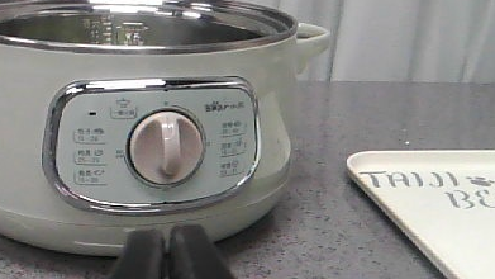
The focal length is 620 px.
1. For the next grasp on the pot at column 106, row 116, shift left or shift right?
Left!
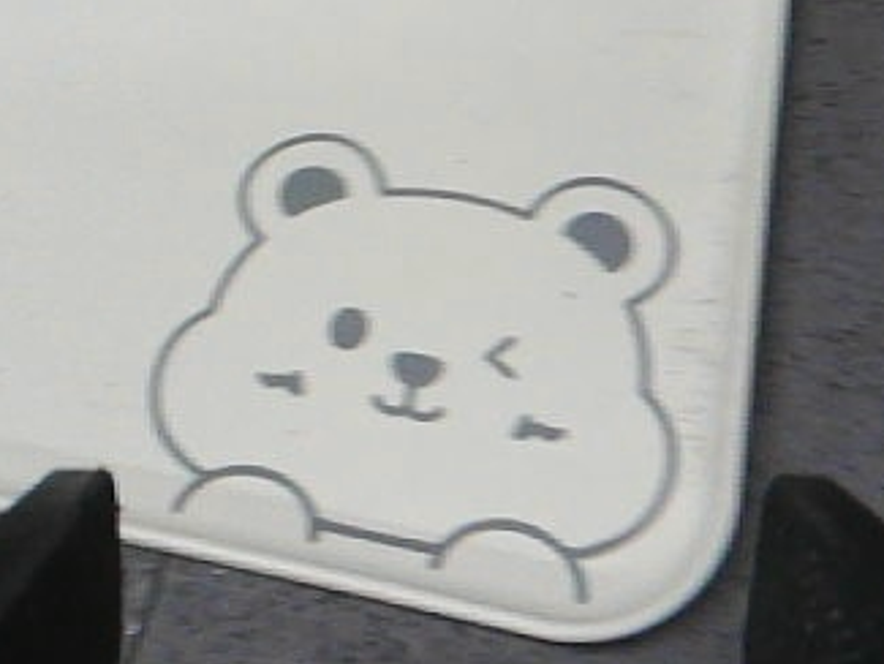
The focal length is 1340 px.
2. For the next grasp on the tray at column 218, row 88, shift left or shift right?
Left!
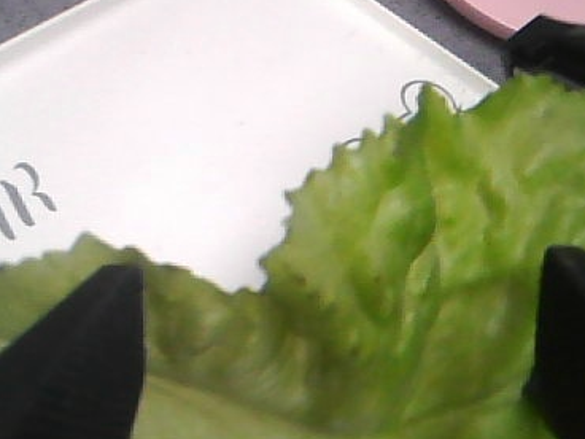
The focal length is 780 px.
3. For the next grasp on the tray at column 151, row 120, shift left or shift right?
Left!
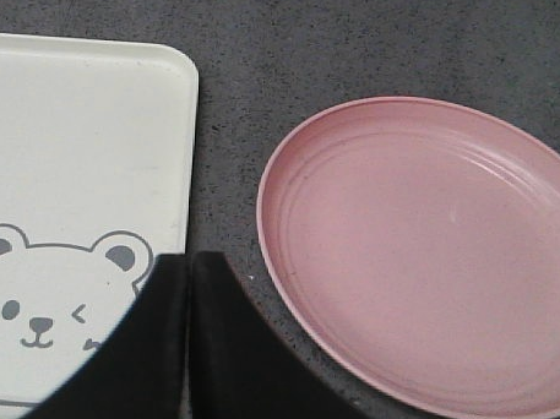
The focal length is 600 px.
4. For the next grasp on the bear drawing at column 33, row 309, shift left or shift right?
Left!
